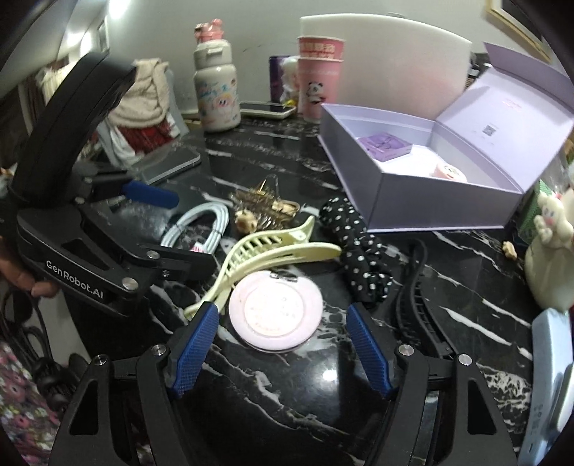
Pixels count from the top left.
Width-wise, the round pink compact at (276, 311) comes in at 5.4cm.
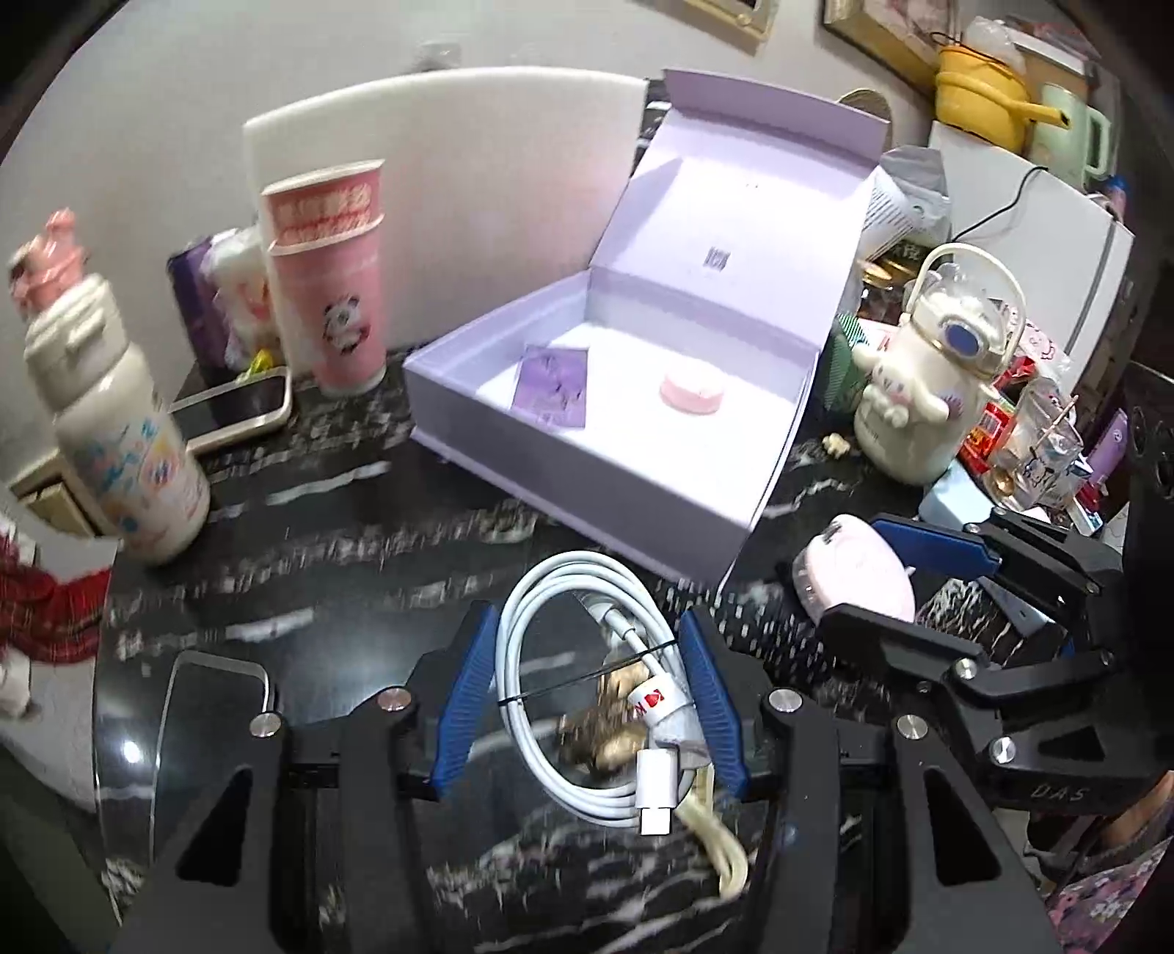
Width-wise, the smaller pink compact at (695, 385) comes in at 4.6cm.
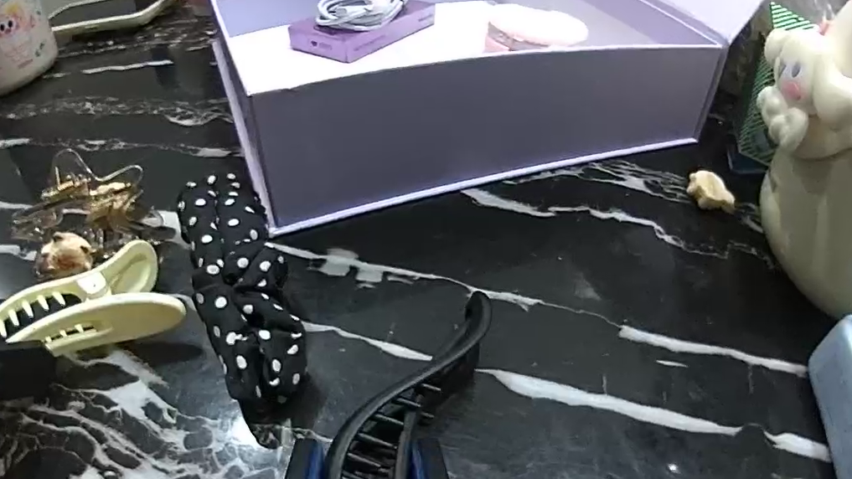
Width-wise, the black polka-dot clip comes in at 2.7cm.
